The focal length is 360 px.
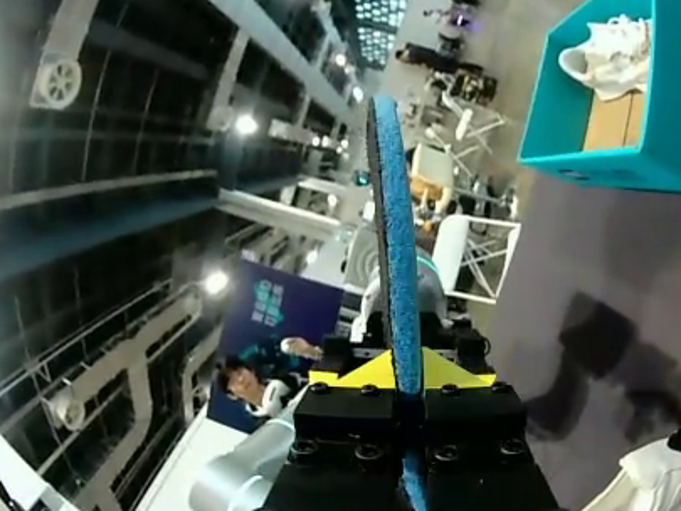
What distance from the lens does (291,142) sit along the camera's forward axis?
7281 millimetres

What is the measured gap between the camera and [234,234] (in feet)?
24.659

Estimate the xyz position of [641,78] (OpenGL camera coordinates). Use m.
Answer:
(0.436, 0.260, -0.332)

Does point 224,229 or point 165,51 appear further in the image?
point 224,229

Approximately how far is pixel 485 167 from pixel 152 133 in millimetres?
5077

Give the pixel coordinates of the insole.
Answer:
(392,229)

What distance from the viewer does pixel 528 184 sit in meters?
2.521

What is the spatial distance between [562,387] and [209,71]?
6773 mm

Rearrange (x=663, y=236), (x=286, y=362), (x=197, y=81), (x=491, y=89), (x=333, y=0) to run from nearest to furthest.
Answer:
(x=663, y=236)
(x=286, y=362)
(x=491, y=89)
(x=197, y=81)
(x=333, y=0)

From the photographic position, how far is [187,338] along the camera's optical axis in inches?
283.09

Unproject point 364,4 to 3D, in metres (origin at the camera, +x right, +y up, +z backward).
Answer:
(0.254, 5.293, -6.154)

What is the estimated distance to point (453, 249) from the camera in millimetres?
1776

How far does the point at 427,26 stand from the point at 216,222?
19.319ft

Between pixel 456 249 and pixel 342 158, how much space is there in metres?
5.757

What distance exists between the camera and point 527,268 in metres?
0.752

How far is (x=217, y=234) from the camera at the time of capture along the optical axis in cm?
743.6

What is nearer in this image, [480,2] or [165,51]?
[165,51]

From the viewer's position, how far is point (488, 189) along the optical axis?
3371 millimetres
